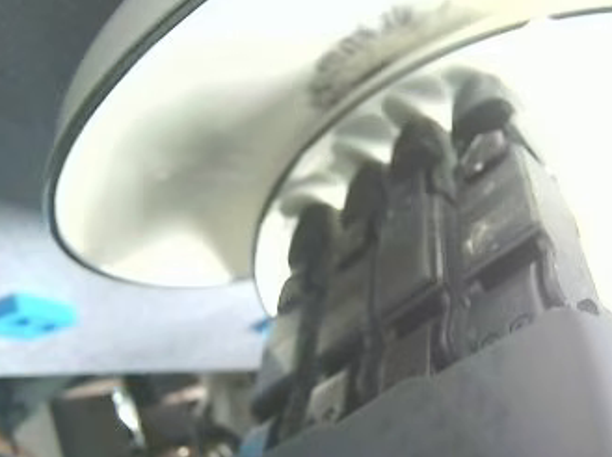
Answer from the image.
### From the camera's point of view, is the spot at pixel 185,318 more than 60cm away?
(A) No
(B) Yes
A

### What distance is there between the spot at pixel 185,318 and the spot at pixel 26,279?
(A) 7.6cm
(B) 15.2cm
B

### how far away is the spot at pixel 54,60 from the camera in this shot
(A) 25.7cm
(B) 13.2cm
B

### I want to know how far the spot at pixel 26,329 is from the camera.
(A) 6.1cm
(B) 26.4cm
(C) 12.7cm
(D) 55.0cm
B

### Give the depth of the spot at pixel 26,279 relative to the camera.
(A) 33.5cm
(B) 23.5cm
B

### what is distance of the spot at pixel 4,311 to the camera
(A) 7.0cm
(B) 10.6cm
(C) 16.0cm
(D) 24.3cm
D

